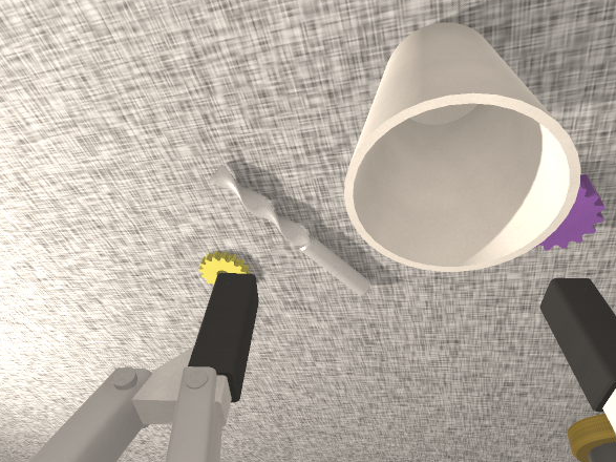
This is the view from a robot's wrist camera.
Question: What's the camera's distance to the cup @ (458, 158) (m)?
Answer: 0.198

Question: What's the camera's distance to the gear @ (220, 265) (m)?
Answer: 0.318

Question: What's the camera's distance to the point at (292, 363) (m)?
Answer: 0.417

Question: What's the camera's distance to the point at (16, 239) (m)?
Answer: 0.348

Question: What's the camera's distance to the point at (199, 146) (m)?
Answer: 0.256

Question: What's the camera's distance to the point at (69, 37) (m)?
Answer: 0.222

Question: How far apart, point to point, are the gear @ (220, 265) and the cup @ (458, 158) (m)?
Answer: 0.189

